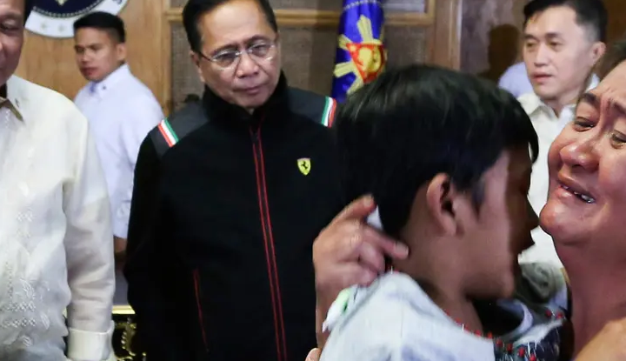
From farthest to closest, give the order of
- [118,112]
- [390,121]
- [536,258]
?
1. [118,112]
2. [536,258]
3. [390,121]

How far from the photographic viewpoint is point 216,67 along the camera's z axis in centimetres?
225

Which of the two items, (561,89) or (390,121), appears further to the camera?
(561,89)

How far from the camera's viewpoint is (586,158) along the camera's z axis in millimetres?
970

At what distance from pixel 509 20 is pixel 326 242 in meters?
5.35

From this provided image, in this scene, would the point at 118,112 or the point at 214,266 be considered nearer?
the point at 214,266

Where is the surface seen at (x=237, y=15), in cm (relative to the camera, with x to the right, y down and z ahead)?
(-17, -37, 228)

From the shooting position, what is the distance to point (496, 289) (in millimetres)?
1028

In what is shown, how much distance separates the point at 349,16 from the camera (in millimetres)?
4743

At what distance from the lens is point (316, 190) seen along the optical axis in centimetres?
220

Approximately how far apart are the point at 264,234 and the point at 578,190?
121cm

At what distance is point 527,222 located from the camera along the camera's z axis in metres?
1.06

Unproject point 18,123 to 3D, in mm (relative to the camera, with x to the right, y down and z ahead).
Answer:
(-567, -111, 1958)

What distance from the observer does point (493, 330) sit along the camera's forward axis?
1109 millimetres

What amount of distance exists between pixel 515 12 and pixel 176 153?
4.44 m

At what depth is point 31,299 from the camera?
186 cm

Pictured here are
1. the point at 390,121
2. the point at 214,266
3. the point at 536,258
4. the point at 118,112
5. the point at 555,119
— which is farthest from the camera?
the point at 118,112

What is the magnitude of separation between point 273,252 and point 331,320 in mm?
1085

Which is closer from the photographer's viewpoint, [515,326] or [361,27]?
[515,326]

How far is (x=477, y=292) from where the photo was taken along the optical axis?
3.39ft

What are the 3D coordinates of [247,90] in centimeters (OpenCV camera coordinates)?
(-14, -19, 222)

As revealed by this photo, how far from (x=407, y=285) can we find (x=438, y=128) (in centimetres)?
16

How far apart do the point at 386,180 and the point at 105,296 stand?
3.84 ft
